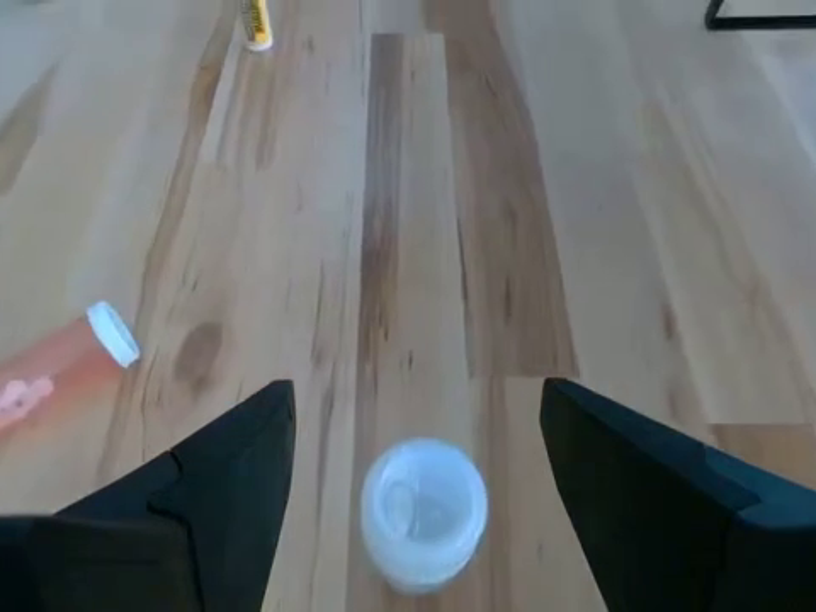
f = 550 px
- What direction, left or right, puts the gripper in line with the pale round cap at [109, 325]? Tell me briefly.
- Hmm, left.
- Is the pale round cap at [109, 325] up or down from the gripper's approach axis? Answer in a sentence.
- It's down in the gripper's frame.
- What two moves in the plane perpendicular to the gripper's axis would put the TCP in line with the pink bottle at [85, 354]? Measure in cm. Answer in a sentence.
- In the gripper frame, pointing the fingers straight at the pink bottle at [85, 354] calls for a shift of 12.2 centimeters left and 3.4 centimeters down.
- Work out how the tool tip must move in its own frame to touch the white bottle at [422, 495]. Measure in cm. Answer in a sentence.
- Move the gripper 0.1 centimeters right, 3.6 centimeters down and 1.6 centimeters forward.
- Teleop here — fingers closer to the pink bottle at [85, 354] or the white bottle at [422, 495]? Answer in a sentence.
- The answer is the white bottle.
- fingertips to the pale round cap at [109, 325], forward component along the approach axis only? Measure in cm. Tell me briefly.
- 9.6 centimeters in the pointing direction.
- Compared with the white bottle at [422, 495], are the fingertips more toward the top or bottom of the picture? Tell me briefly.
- The fingertips are closer to the top edge than the white bottle at [422, 495].
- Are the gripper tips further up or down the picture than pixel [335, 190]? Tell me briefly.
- In the picture, the gripper tips appear further down.
